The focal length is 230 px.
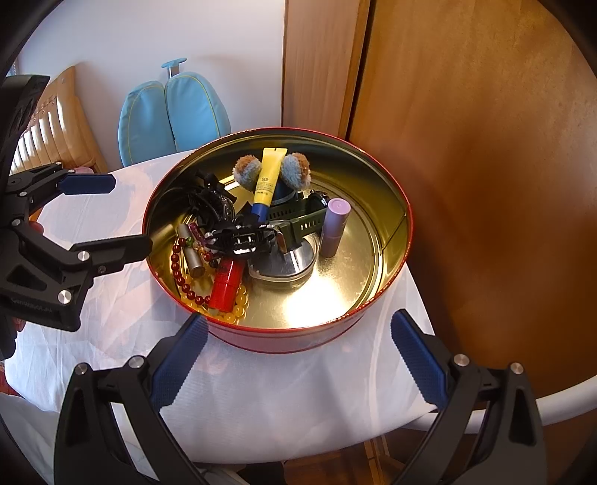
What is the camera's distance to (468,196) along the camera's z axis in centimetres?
18.9

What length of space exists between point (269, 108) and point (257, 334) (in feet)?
3.865

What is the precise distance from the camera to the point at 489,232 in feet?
0.553

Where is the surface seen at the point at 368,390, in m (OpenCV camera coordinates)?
(0.065, 0.136, 0.183)

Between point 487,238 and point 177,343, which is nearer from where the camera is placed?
point 177,343

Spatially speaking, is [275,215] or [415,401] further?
[275,215]

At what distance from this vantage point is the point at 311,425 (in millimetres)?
162

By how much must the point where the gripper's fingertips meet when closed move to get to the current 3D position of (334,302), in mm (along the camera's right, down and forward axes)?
(35, 20, 106)

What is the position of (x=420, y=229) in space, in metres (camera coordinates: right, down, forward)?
(0.164, -0.026, 0.283)

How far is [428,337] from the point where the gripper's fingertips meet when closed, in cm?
7.2

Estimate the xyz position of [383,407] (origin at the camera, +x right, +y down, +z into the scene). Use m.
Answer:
(0.080, 0.154, 0.170)

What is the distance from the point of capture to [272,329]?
0.136m

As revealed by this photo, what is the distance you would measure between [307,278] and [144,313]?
0.640 ft

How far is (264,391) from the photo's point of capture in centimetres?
18.1

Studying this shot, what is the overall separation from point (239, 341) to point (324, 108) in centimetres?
53.1

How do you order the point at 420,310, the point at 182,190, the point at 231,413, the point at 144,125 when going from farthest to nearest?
the point at 144,125 → the point at 182,190 → the point at 420,310 → the point at 231,413

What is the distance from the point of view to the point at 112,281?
22.6cm

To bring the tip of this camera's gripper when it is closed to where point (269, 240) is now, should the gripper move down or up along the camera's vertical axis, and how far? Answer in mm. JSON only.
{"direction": "up", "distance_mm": 44}

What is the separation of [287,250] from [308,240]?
27 millimetres

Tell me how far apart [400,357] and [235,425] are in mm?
176

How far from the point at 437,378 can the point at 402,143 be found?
1.032 ft

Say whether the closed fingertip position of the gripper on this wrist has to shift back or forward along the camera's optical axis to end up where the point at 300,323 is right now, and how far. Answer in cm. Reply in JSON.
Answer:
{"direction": "forward", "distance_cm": 9.0}

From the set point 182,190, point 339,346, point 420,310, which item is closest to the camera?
point 339,346

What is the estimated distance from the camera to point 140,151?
0.624 m

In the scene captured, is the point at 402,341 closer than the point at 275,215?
Yes

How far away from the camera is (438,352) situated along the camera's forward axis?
2.74 inches

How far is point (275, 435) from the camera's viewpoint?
6.11 inches
